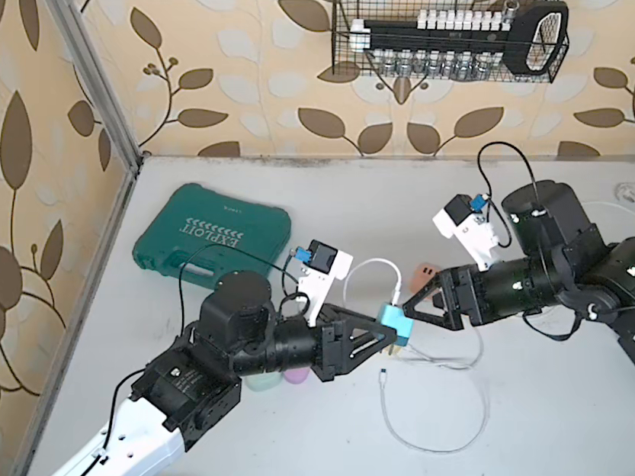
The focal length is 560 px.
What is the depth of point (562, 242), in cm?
52.8
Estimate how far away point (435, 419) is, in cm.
87.7
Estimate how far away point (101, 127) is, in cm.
116.1
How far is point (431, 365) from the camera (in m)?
0.910
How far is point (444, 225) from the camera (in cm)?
64.9
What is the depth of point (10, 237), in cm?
86.4
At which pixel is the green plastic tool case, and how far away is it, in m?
(198, 236), 1.040 m
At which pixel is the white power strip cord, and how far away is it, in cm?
(625, 191), 113.1 cm
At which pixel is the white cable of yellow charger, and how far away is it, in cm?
(482, 378), 91.6 cm
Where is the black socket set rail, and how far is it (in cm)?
(396, 49), 86.9 cm
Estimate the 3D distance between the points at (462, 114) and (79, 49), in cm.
74.8
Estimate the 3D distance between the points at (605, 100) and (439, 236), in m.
0.684
